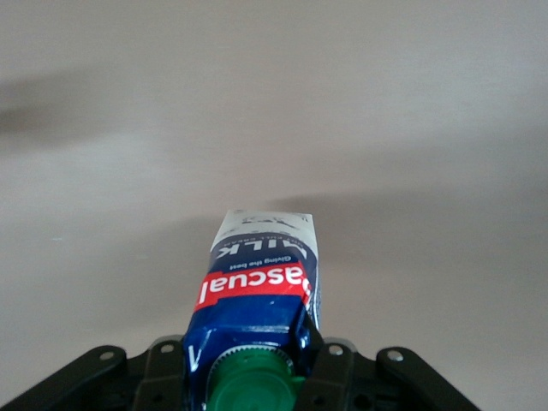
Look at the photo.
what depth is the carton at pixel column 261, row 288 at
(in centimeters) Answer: 13.6
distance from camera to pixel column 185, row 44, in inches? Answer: 14.1
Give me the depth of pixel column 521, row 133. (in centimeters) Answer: 38.8
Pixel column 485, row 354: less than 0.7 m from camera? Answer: yes
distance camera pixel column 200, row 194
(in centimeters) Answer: 38.5
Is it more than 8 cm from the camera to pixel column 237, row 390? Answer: yes
